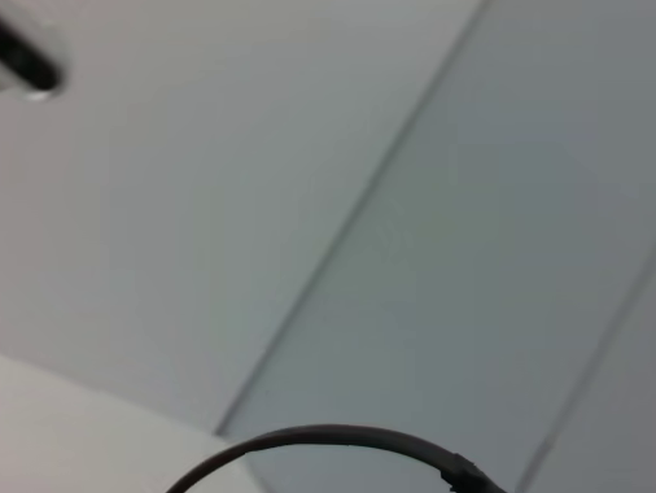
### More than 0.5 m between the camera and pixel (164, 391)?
yes

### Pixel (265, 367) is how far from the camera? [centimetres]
It's roughly 91.7 cm from the lens.

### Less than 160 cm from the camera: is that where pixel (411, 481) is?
yes

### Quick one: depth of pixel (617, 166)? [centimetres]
The depth is 66.1 cm.

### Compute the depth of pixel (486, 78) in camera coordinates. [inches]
The camera is 33.2 in from pixel (486, 78).

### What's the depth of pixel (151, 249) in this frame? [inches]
32.5 in from the camera.

